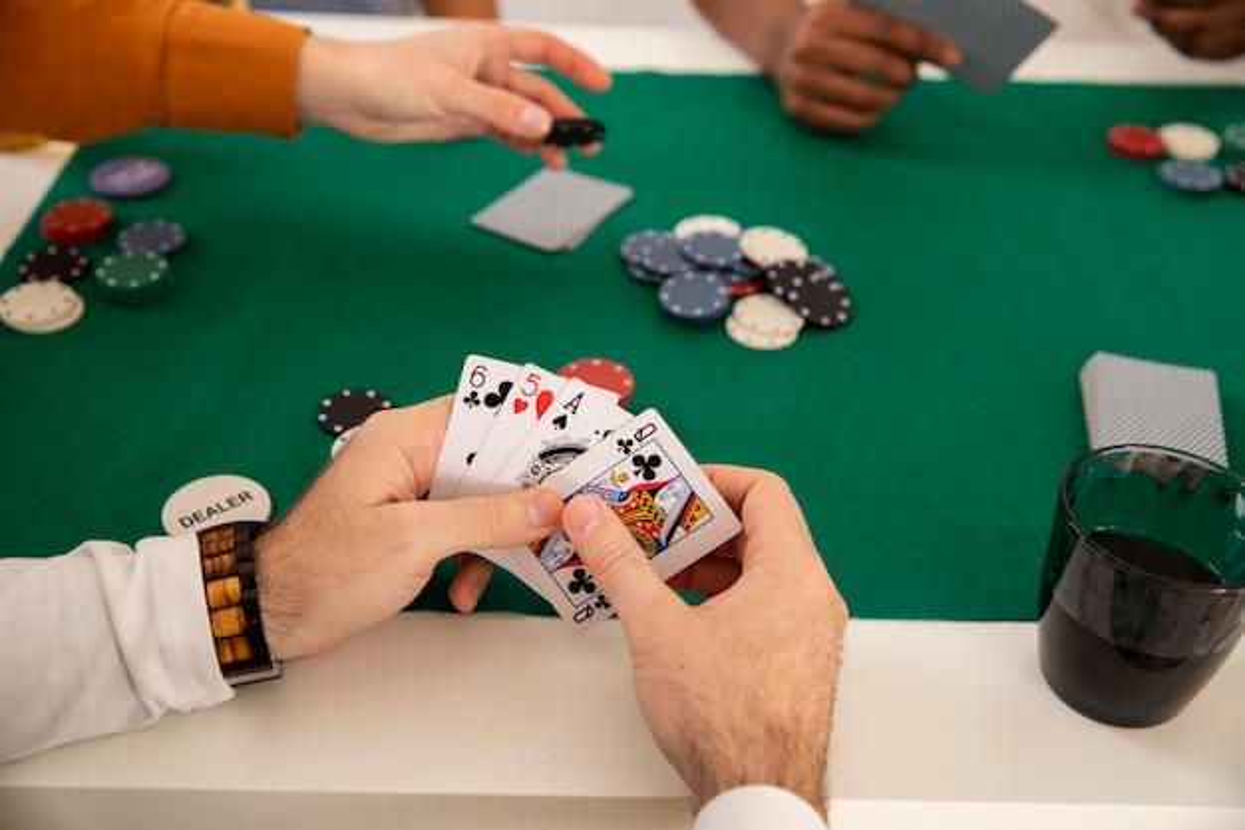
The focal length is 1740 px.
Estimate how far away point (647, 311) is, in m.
0.942
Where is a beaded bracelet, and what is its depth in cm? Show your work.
Position in the image: (235, 602)
Edge pixels: (223, 526), (249, 681)
Size in the image = √((249 − 223)² + (681 − 526)²) = 157 px
Real size ≈ 6.3 cm
Depth = focal length × real size / size in the image = 1740 × 6.3 / 157 = 69.8 cm
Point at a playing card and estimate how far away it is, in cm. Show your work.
Position in the image: (641, 504)
Edge pixels: (543, 594), (691, 458)
Size in the image = √((691 − 543)² + (594 − 458)²) = 201 px
Real size ≈ 8.2 cm
Depth = focal length × real size / size in the image = 1740 × 8.2 / 201 = 71.0 cm
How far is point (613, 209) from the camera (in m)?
1.026
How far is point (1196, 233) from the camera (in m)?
1.023
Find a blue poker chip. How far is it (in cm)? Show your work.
Position in the image: (130, 178)
Edge pixels: (88, 180), (172, 174)
Size in the image = √((172 − 88)² + (180 − 174)²) = 84 px
Real size ≈ 5.0 cm
Depth = focal length × real size / size in the image = 1740 × 5.0 / 84 = 103.6 cm
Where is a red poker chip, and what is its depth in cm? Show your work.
Position in the image: (603, 377)
Edge pixels: (565, 365), (635, 387)
Size in the image = √((635 − 565)² + (387 − 365)²) = 73 px
Real size ≈ 3.6 cm
Depth = focal length × real size / size in the image = 1740 × 3.6 / 73 = 85.8 cm
